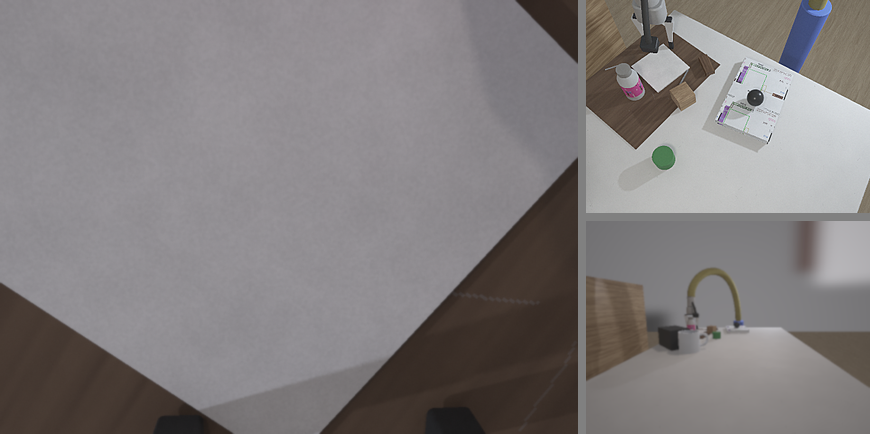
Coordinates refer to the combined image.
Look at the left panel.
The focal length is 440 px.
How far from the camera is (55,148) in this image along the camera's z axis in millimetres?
84

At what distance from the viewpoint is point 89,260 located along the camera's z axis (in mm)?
90

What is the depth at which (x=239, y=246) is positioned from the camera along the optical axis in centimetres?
9.0

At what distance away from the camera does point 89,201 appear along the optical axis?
0.087 meters

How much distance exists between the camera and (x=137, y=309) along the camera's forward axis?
0.092 m

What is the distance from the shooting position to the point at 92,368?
100 mm

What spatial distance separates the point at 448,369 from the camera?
104 millimetres

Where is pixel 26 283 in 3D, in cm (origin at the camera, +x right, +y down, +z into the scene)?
(-5.3, 1.3, 9.0)

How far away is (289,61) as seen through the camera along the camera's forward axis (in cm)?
8.2

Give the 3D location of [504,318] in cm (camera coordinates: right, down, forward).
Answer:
(4.9, 2.3, 10.1)

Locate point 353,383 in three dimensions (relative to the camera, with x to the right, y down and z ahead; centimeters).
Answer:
(1.4, 3.7, 9.9)

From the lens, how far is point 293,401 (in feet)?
0.326
